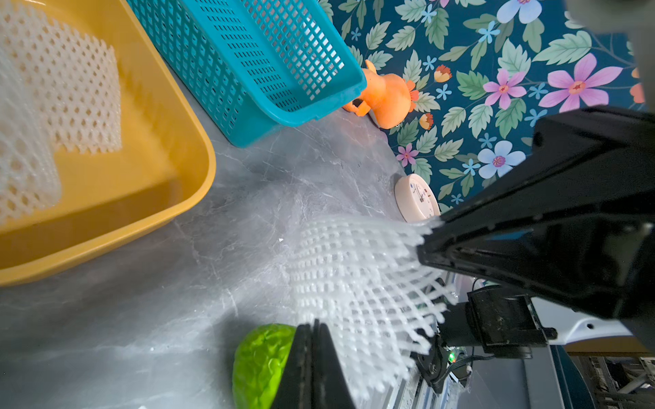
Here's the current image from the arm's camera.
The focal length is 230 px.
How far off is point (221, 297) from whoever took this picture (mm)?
About 213mm.
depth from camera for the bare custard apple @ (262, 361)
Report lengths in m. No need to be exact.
Somewhere near 0.16m.
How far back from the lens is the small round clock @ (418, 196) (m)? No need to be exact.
0.51m from the camera.
